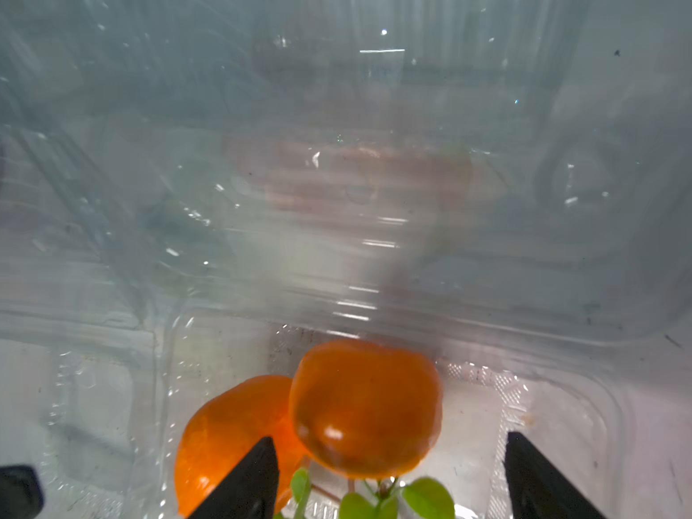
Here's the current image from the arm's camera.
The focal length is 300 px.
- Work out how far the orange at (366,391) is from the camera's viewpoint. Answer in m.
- 0.111 m.
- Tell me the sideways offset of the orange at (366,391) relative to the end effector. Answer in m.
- Left 0.007 m.
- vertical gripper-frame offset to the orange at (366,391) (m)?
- Up 0.003 m.
